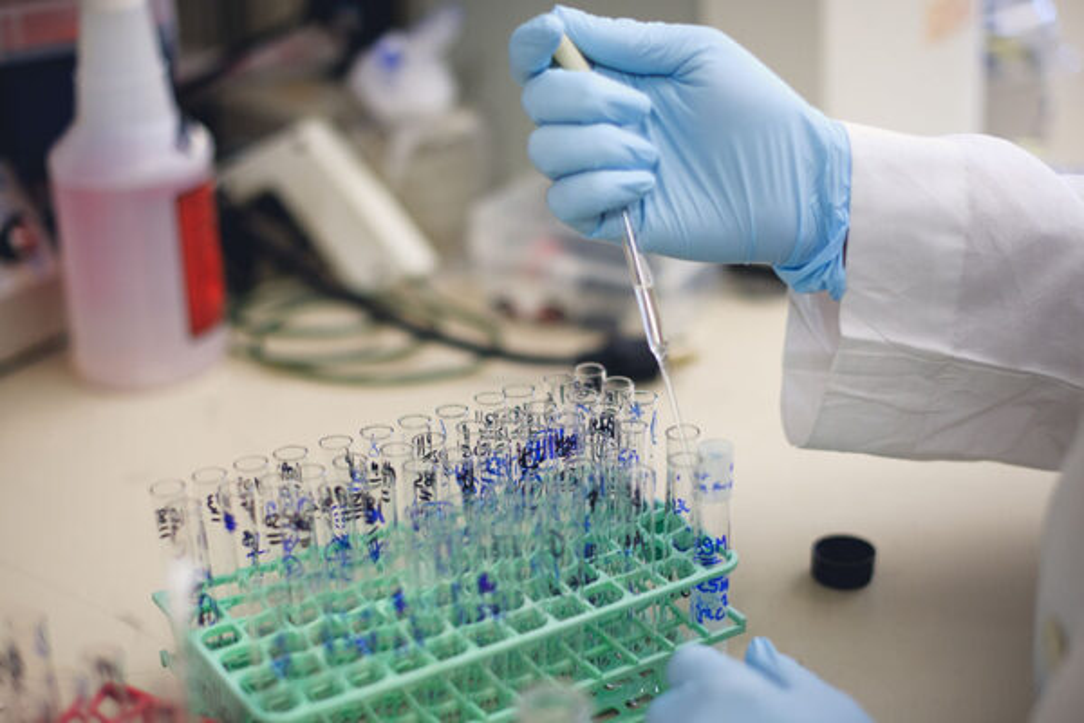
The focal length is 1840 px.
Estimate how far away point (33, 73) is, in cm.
101.3
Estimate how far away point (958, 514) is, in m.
0.839
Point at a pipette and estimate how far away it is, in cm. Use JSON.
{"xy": [633, 259], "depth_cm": 77.0}
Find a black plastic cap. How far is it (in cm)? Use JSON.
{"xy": [842, 561], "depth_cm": 77.4}
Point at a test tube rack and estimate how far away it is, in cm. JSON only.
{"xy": [457, 655], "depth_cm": 65.5}
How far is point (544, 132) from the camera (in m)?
0.785
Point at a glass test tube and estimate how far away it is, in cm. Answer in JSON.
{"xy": [712, 530], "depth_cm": 72.1}
